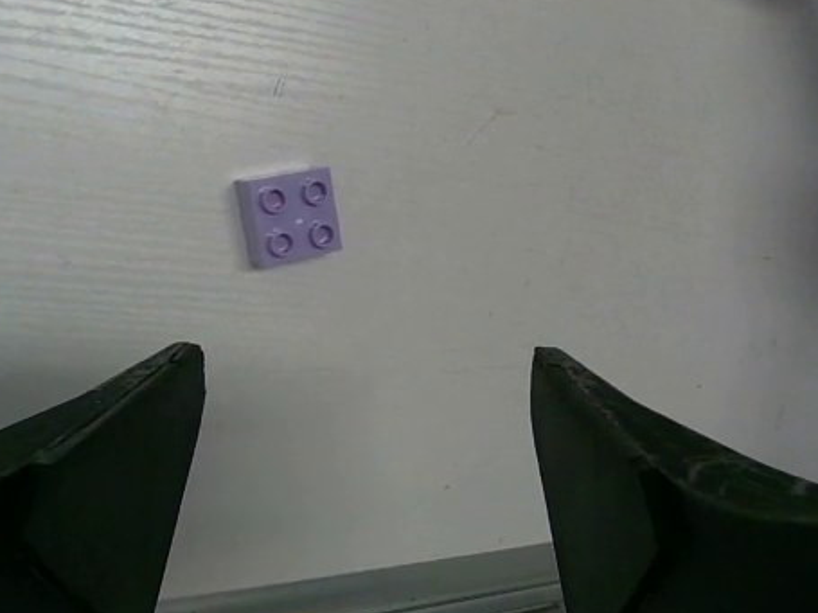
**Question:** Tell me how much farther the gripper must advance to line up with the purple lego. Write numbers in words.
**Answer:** One hundred millimetres.

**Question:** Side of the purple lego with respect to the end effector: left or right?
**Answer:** Left.

